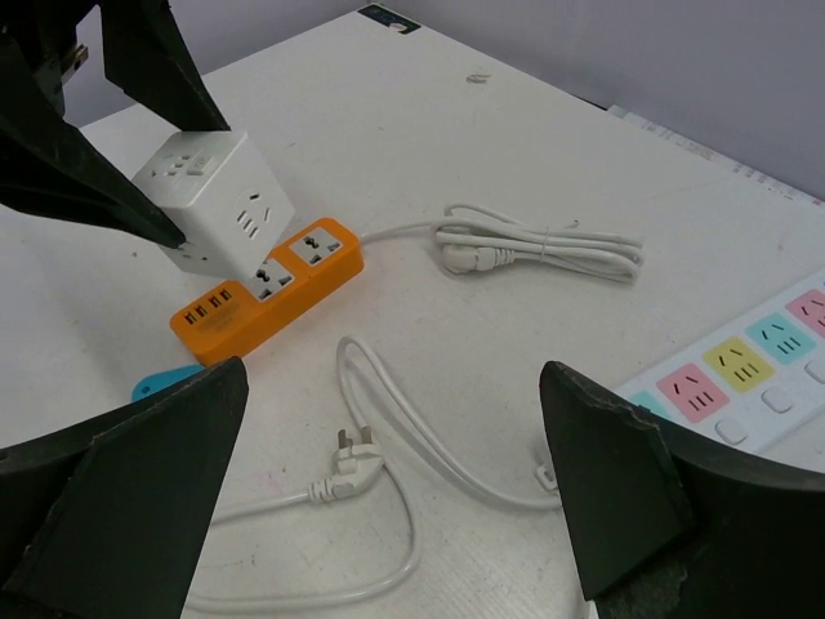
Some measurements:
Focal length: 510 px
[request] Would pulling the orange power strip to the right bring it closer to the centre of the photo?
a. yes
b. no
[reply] a
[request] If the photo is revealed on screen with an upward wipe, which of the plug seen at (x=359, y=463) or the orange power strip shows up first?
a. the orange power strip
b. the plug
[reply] b
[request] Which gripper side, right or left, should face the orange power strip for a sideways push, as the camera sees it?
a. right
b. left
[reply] b
